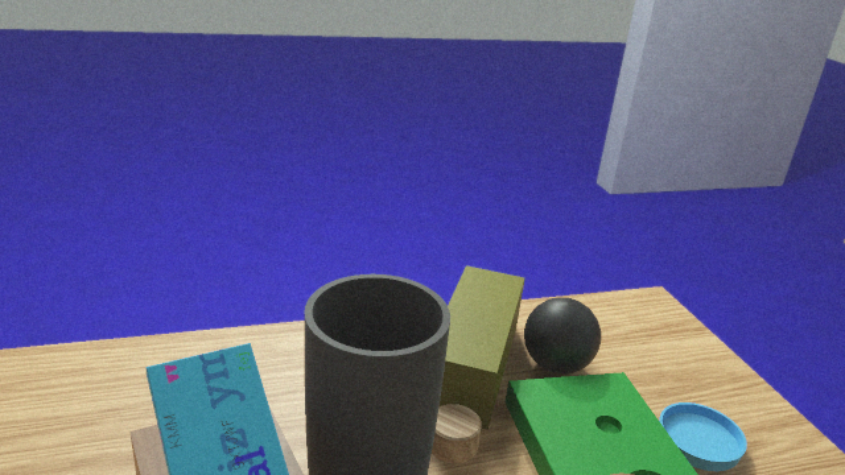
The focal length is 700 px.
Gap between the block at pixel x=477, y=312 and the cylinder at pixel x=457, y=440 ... 0.5 centimetres
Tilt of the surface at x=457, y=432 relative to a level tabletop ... 2 degrees
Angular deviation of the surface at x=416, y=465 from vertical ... 3 degrees
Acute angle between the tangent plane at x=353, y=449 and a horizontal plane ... 89 degrees
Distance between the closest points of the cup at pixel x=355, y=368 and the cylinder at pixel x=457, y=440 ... 0.7 centimetres
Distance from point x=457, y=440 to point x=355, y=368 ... 11.5 centimetres
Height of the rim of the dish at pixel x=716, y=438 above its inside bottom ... 0.7 centimetres
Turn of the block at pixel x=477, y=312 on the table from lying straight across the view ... 74 degrees
